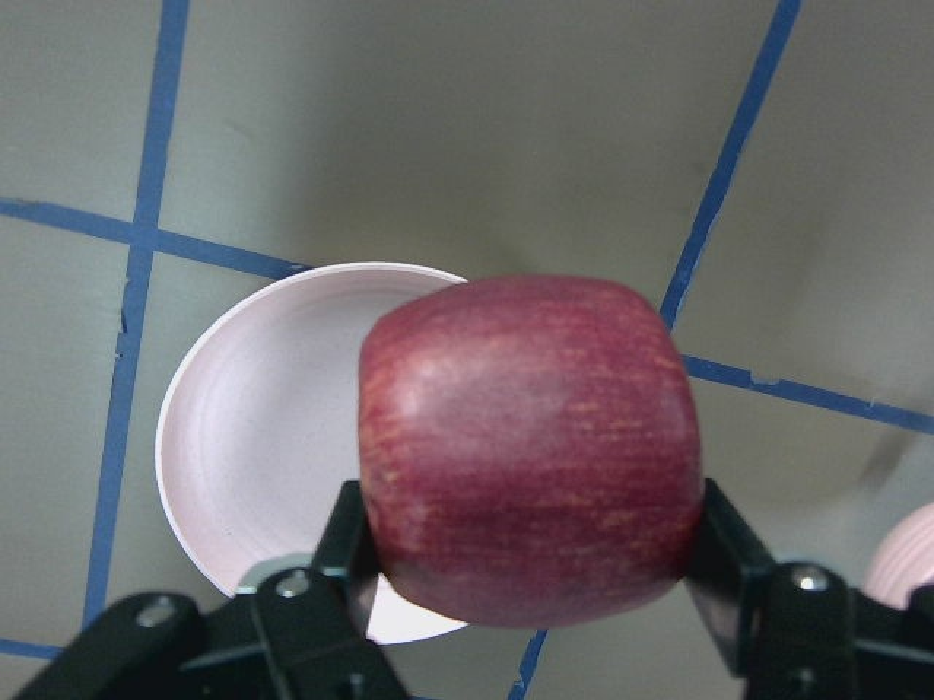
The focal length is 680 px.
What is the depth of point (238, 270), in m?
0.308
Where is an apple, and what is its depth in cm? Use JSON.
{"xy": [533, 480], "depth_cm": 12.0}
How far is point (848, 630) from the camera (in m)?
0.095
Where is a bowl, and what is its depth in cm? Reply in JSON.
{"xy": [257, 416], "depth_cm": 32.4}
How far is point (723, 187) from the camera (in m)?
0.315
